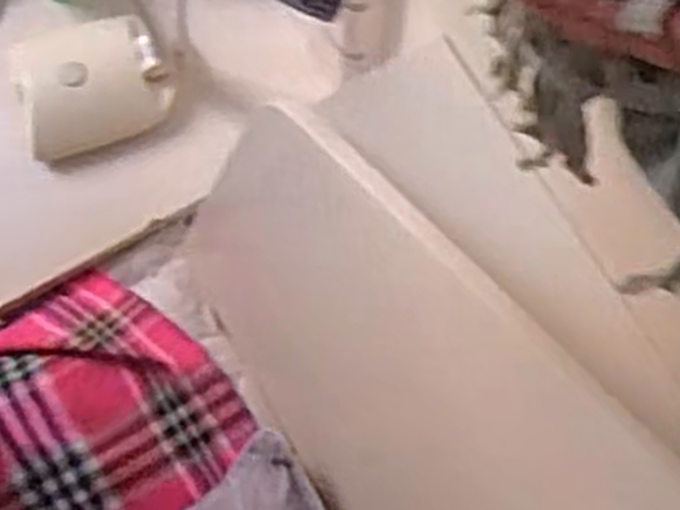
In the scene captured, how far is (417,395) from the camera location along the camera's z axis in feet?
2.857

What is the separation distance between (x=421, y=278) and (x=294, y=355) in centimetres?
12.0

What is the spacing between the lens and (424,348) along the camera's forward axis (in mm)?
873

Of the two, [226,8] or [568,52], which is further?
[226,8]

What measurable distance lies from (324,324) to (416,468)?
0.133 metres

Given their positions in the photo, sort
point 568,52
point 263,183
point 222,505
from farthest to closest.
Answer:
1. point 263,183
2. point 222,505
3. point 568,52

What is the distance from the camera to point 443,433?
860mm

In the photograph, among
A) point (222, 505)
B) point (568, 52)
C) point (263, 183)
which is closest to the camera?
point (568, 52)

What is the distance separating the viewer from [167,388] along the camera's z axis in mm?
847

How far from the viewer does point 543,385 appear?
0.853 m

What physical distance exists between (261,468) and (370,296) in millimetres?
166

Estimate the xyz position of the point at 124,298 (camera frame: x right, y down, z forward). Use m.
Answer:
(-0.175, 0.035, 0.869)

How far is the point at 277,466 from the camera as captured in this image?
2.641ft

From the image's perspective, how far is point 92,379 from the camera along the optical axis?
2.776 ft

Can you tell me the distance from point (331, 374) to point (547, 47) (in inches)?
19.69

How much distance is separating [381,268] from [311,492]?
19.0 cm

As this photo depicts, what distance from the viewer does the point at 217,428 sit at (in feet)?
2.776

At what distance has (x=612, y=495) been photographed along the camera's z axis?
82.1 centimetres

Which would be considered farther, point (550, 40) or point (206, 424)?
point (206, 424)

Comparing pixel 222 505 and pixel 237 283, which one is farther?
pixel 237 283

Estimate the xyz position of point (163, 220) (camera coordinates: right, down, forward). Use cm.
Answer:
(-14.7, -2.9, 89.1)

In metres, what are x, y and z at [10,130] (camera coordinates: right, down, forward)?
(-0.277, -0.103, 0.883)

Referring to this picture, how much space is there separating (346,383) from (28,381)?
0.252 metres
